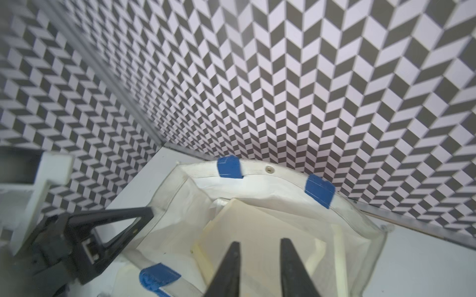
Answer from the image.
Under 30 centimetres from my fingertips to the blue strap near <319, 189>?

Yes

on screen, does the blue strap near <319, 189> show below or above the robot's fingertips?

Above

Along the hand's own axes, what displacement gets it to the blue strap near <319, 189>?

9.5 centimetres to the right, 5.9 centimetres down, 12.9 centimetres forward

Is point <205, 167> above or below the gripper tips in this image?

Above

